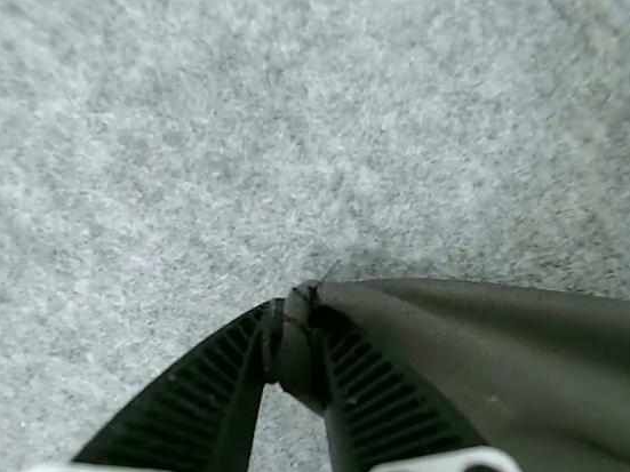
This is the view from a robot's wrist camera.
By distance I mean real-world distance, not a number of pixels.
The vector from the point at (159,134) to the point at (175,317) has a length of 5 centimeters.
In camera coordinates, the point at (495,405) has a depth of 14 centimeters.
From the viewpoint of this photo, the point at (159,134) is 14 centimeters away.
When the point at (399,18) and the point at (47,344) are compared by camera distance, the farther is the point at (47,344).
From the look of it, the point at (31,335) is 16 centimeters from the camera.
